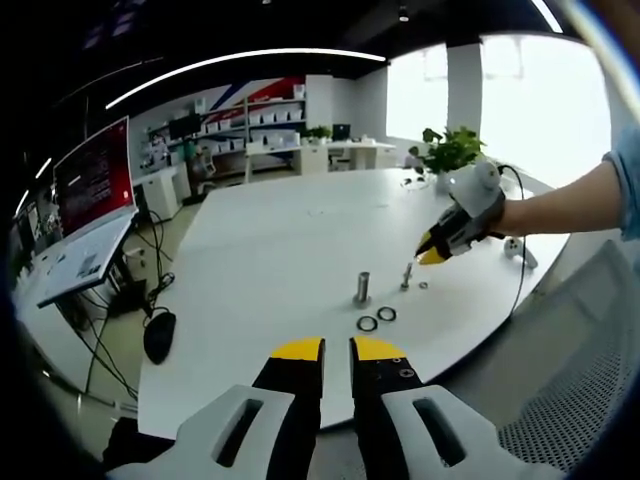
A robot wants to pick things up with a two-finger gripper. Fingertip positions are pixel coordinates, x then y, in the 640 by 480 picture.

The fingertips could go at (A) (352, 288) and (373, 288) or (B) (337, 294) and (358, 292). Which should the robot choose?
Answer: A

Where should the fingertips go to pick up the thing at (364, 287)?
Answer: [[348, 288], [377, 287]]

